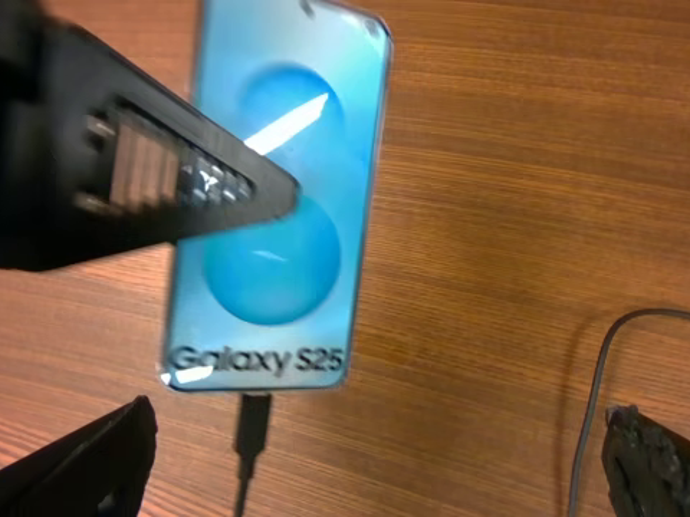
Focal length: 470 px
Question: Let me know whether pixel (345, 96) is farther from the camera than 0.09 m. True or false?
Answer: True.

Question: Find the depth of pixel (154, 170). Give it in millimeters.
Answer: 142 mm.

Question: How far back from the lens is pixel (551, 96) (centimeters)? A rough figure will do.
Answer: 34 cm.

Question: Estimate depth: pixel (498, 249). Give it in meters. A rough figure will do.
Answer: 0.32 m.

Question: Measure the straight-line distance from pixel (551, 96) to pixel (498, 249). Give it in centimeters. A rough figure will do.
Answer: 13 cm.

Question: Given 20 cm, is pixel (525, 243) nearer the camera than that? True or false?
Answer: False.

